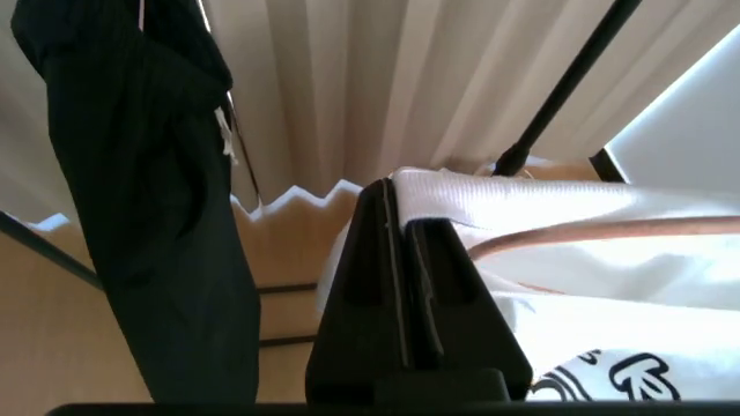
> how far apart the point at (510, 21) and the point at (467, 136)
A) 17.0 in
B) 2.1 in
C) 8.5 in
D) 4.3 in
A)
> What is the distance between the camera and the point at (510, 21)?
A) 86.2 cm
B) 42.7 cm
A)
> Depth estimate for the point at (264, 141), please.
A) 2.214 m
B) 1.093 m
B)
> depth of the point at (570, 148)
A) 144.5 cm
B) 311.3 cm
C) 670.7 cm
A)
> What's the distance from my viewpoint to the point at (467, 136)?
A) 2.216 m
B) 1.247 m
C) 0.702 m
B)
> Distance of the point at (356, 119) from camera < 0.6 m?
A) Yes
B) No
B)
